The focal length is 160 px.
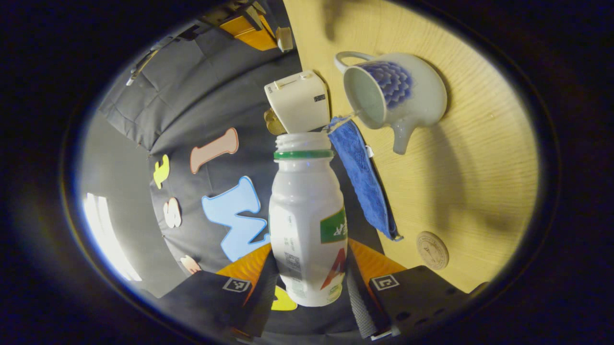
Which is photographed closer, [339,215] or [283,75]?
[339,215]

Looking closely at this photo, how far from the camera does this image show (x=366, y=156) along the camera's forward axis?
33.8cm

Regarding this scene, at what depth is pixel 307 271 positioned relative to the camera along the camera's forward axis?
0.086 m

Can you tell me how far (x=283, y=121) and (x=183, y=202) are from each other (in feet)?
2.405

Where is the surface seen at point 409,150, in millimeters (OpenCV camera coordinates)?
(156, -43, 195)

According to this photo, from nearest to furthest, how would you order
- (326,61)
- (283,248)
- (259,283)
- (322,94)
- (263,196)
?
(259,283)
(283,248)
(326,61)
(322,94)
(263,196)

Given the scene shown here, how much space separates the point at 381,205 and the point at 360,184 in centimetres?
10.2

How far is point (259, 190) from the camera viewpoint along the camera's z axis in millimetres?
568

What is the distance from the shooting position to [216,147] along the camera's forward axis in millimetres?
644

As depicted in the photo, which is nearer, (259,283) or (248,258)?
(259,283)

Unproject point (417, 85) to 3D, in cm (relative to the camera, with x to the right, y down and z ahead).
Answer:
(8.0, -7.5, 7.2)

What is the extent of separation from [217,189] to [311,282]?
2.147 ft

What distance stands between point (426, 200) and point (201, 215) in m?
0.830

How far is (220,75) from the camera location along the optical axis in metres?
0.615

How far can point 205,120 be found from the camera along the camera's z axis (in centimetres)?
68.0

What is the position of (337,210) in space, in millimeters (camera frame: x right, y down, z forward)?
(18, 23, 89)

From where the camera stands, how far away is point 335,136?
0.446 m

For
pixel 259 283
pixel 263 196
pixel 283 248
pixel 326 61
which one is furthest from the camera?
pixel 263 196

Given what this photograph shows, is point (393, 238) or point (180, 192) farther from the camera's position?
point (180, 192)

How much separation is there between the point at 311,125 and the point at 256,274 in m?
0.508

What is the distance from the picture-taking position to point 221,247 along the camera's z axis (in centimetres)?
55.8

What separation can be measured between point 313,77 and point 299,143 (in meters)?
0.396

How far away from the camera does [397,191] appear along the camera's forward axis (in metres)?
0.286
